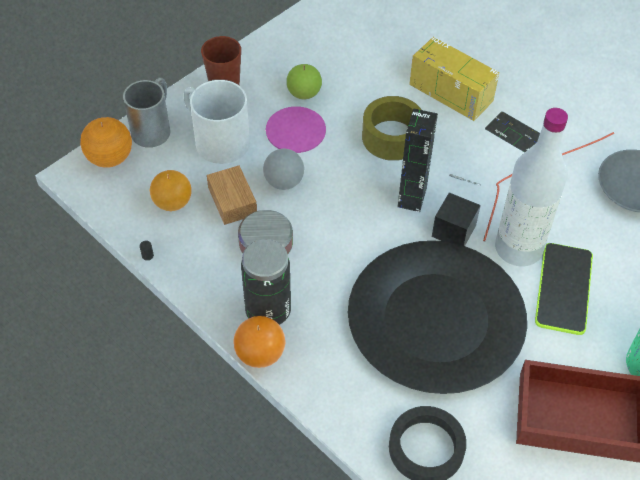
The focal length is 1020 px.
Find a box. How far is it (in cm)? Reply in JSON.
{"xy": [453, 78], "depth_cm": 172.2}
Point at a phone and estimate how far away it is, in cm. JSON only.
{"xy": [564, 289], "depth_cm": 155.0}
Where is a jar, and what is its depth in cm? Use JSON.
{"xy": [266, 280], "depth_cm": 141.2}
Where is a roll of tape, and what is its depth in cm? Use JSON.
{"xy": [384, 114], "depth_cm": 174.3}
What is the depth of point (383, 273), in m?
1.561
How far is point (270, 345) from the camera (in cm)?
143.1
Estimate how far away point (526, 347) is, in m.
1.500
